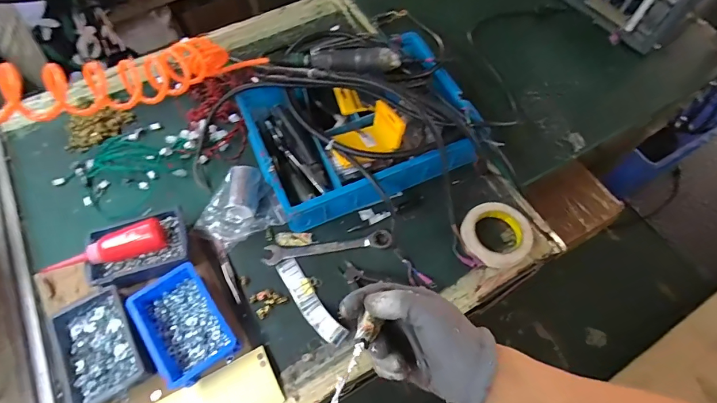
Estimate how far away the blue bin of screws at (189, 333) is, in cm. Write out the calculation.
Edge pixels: (146, 286), (199, 378)
Actual size across the line of sight ≈ 15.1 cm
Size in pixels = √((199 − 146)² + (378 − 286)²) = 106 px
Focal length ≈ 390 px
Distance = focal length × actual size / size in pixels = 390 × 15.1 / 106 = 55.6 cm
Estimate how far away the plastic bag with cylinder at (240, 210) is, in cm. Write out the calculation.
Edge pixels: (194, 227), (271, 189)
Actual size across the line of sight ≈ 14.2 cm
Size in pixels = √((271 − 194)² + (227 − 189)²) = 86 px
Distance = focal length × actual size / size in pixels = 390 × 14.2 / 86 = 64.4 cm
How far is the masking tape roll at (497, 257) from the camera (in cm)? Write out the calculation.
Edge pixels: (460, 235), (533, 235)
Actual size across the line of sight ≈ 11.9 cm
Size in pixels = 533 − 460 = 73 px
Distance = focal length × actual size / size in pixels = 390 × 11.9 / 73 = 63.6 cm
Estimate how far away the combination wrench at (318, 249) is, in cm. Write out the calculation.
Edge pixels: (262, 259), (392, 240)
Actual size across the line of sight ≈ 21.1 cm
Size in pixels = √((392 − 262)² + (259 − 240)²) = 131 px
Distance = focal length × actual size / size in pixels = 390 × 21.1 / 131 = 62.8 cm
